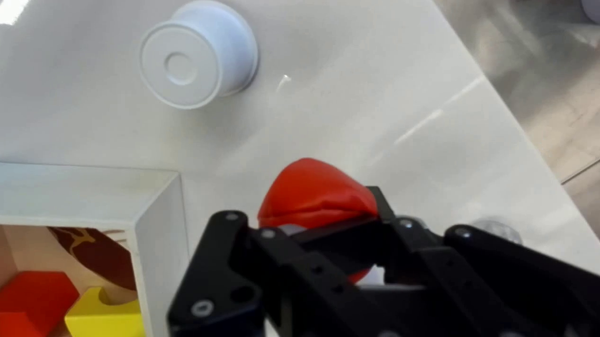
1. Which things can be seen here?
A black gripper, a rounded red object, a white cup-shaped object, a white-sided box, red and yellow blocks, and a tabletop.
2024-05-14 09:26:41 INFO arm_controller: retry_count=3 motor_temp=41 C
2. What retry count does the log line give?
3
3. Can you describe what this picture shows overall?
The view looks down on a pale, shiny tabletop with a black gripper reaching in from the bottom and something rounded and red at its tip. A white cup-shaped object sits near the top, and an open-topped box with colourful blocks inside is at the lower left. Part of the floor shows past the table's edge on the right.
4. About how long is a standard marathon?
A standard marathon is about 42.2 kilometres long.
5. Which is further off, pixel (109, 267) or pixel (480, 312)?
Pixel (109, 267).
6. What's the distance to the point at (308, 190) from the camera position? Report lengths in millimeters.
142 mm.
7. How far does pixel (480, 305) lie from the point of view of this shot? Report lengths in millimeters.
78 mm.
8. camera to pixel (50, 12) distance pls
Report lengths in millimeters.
187 mm.
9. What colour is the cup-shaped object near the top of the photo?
White
